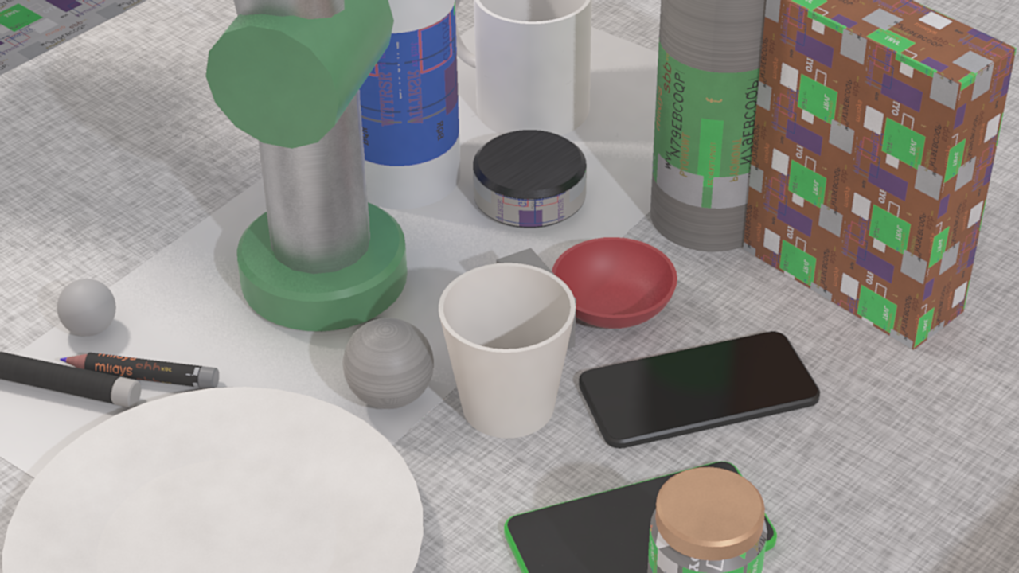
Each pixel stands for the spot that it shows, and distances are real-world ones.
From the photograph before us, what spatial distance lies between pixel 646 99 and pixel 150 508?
0.560 metres

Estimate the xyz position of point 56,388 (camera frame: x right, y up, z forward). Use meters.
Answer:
(-0.300, -0.068, 1.210)

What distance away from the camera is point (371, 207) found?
1314 millimetres

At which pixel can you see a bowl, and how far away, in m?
[617, 281], 1.295 m

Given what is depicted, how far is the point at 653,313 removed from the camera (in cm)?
124.0

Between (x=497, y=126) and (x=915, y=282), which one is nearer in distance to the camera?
(x=915, y=282)

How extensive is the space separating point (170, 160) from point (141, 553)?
1.349ft

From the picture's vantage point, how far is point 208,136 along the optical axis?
56.87 inches

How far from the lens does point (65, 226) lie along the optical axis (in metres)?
1.358

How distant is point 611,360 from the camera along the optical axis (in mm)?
1239

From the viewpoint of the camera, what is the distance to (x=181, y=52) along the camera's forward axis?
153.8 centimetres

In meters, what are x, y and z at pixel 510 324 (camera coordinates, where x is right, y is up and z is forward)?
(0.001, -0.025, 1.204)

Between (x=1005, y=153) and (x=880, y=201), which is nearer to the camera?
(x=880, y=201)

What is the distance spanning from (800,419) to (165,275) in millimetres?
463

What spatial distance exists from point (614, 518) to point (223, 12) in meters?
0.681

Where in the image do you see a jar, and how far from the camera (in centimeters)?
[708, 524], 97.7 centimeters

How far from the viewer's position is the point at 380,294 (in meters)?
1.262

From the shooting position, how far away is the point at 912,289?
121.6cm

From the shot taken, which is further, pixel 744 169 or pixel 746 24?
pixel 744 169
